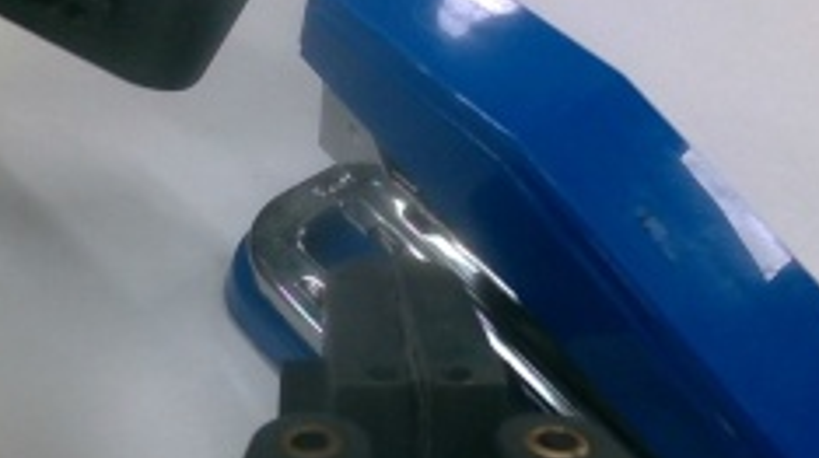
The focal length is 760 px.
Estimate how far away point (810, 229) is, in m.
0.16
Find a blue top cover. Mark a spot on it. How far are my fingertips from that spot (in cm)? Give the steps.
Where the fingertips would meet: at (377, 315), depth ≈ 11.2 cm
Blue top cover: at (810, 452), depth ≈ 8.0 cm
Forward = object depth - fingertip depth = 8.0 - 11.2 = -3.2 cm
Right of the fingertips ≈ 4.3 cm
Down from the fingertips ≈ 1.3 cm
Distance = √(forward² + right² + down²) = √((-3.2)² + 4.3² + 1.3²) = 5.5 cm
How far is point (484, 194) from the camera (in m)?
0.09
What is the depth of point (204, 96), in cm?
18.5
